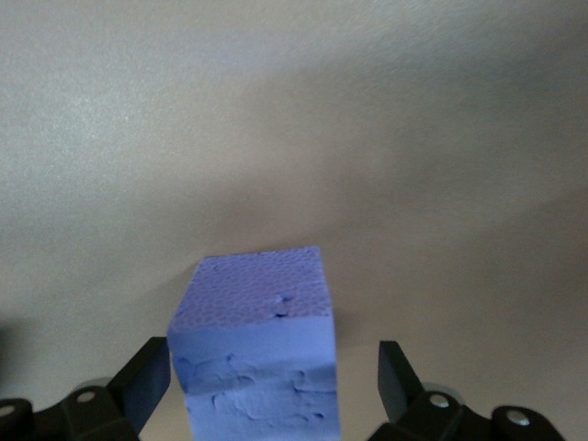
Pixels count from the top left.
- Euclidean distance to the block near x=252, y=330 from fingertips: 49 mm
